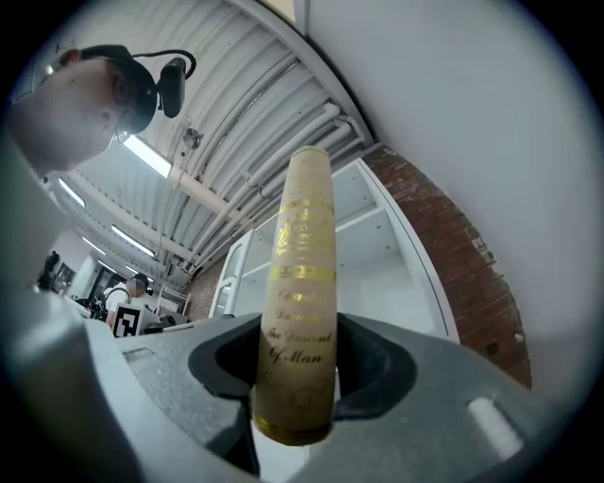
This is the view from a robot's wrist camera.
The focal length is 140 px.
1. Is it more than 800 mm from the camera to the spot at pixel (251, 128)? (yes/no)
yes
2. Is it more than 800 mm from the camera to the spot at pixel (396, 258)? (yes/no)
no
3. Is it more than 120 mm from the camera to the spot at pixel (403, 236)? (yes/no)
yes
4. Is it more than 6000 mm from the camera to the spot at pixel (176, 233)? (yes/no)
no
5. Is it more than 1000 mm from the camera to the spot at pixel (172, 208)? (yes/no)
yes
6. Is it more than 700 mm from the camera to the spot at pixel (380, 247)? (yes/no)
no
